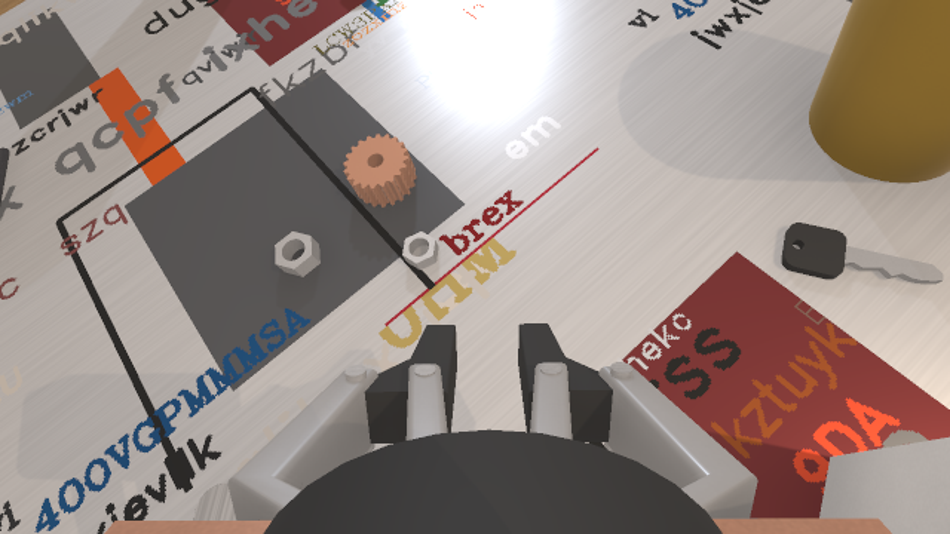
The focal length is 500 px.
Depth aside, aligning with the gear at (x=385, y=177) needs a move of four centimetres to the left and three centimetres up.
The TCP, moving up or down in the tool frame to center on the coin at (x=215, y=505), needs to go seven centimetres down.
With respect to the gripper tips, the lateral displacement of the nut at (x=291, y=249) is eight centimetres to the left.
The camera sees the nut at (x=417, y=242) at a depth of twenty-one centimetres.
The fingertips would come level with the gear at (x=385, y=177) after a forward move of nine centimetres.
